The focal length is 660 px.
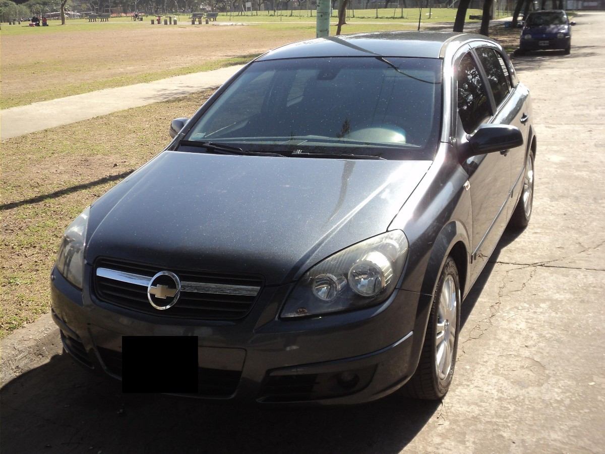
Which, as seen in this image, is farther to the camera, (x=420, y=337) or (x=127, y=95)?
(x=127, y=95)

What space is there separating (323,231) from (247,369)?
665mm

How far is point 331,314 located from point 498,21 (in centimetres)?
6484

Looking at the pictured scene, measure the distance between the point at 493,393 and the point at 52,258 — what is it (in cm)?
351

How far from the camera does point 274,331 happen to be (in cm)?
261

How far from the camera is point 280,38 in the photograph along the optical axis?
4134 cm

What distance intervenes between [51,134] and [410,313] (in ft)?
29.8

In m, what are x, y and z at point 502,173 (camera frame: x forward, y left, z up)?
(4.48, -1.36, 0.36)

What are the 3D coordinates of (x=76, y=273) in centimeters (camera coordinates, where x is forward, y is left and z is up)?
(308, 105, -22)

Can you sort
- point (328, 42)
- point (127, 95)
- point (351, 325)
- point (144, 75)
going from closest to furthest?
point (351, 325), point (328, 42), point (127, 95), point (144, 75)

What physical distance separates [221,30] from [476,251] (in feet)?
194

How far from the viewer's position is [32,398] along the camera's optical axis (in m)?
3.52

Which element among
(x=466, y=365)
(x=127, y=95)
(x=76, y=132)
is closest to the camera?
(x=466, y=365)

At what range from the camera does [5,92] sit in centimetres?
1689

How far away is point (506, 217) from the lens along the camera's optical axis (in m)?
4.82

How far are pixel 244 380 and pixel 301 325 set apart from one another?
1.10 feet

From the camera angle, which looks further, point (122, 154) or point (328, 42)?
point (122, 154)

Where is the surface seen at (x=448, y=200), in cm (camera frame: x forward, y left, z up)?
(328, -73, 13)

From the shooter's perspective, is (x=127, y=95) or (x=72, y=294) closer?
(x=72, y=294)

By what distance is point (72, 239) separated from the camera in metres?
3.24

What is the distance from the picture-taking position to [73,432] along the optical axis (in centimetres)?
319

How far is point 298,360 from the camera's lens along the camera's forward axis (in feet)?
8.59

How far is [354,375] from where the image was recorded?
2697mm
